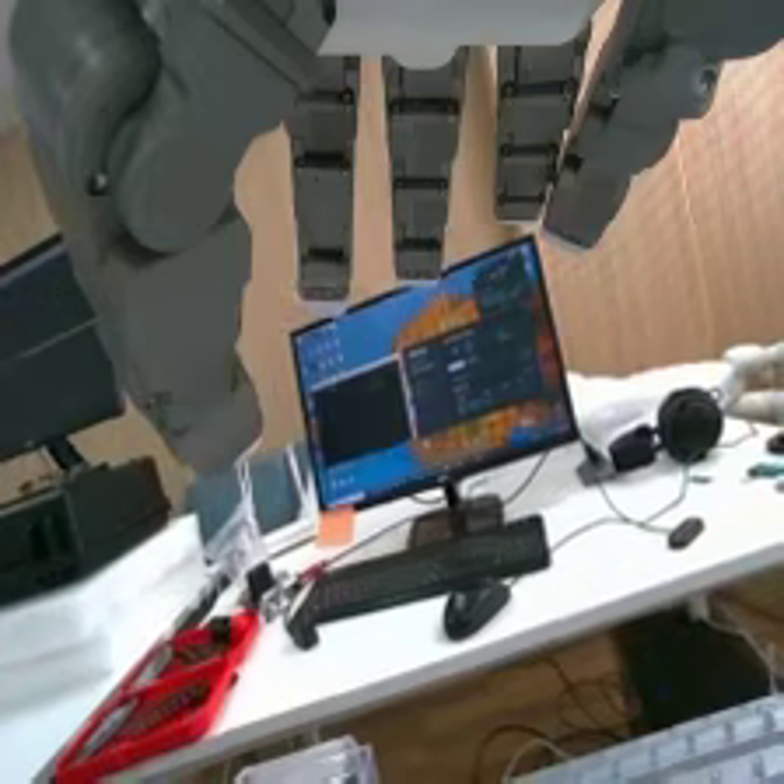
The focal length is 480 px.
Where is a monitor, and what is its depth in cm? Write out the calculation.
Position in the image: (435, 376)
Endpoints: (305, 418), (555, 337)
Size in the image = √((555 - 305)² + (418 - 337)²) = 263 px
Physical size ≈ 53.4 cm
Depth = focal length × physical size / size in the image = 480 × 53.4 / 263 = 97.5 cm
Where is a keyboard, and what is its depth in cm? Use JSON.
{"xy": [418, 575], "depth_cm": 81.0}
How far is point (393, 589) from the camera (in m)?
0.80
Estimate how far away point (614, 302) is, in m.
2.42
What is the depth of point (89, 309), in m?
1.03
